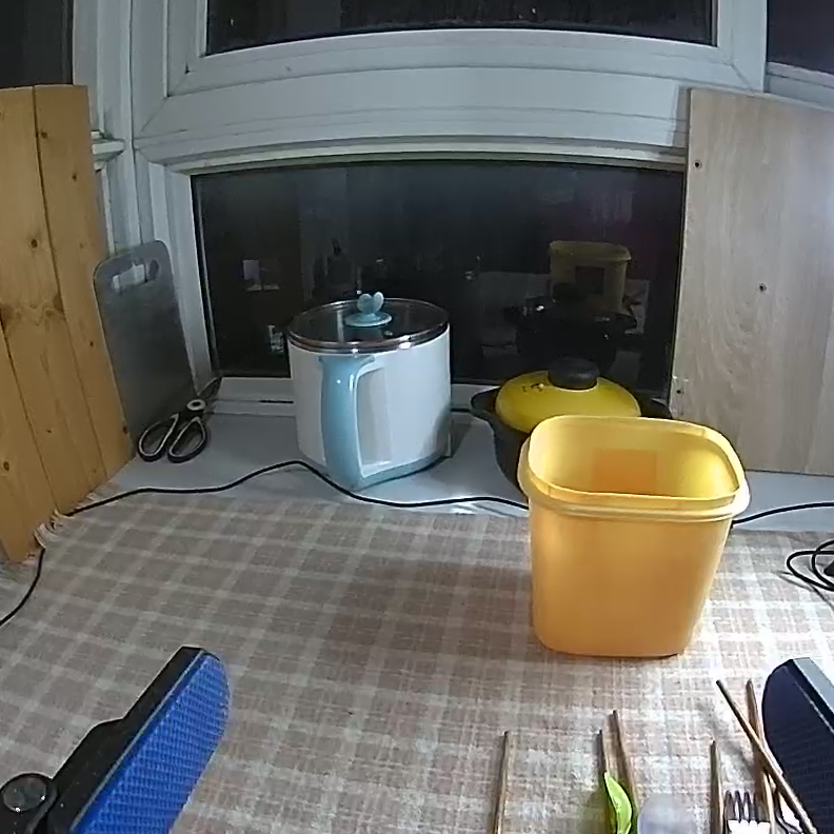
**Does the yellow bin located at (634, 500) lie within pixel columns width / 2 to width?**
yes

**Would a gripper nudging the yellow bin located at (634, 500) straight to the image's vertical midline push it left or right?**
left

